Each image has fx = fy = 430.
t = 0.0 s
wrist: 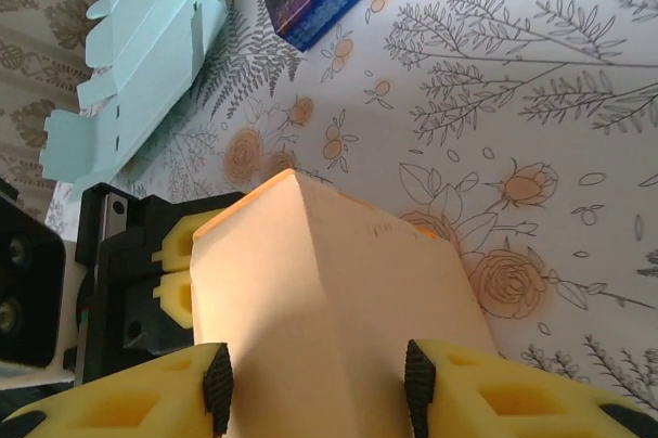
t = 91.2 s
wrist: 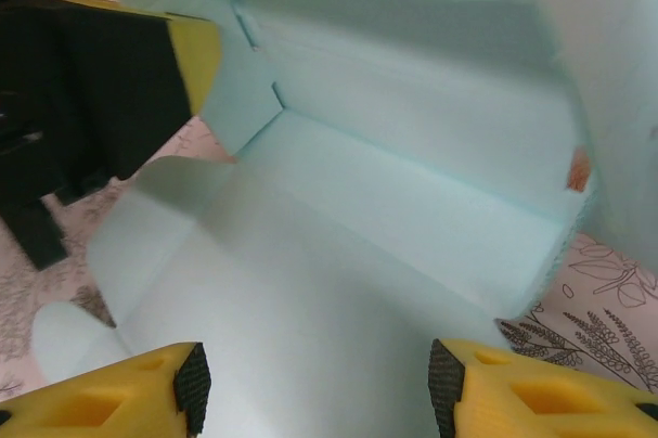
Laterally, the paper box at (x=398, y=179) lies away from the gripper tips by 1.5 inches to the right.
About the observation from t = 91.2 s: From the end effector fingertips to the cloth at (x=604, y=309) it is 4.9 inches.
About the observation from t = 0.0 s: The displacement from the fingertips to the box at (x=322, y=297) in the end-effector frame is 0.0 inches to the right, 0.6 inches up and 0.1 inches forward.
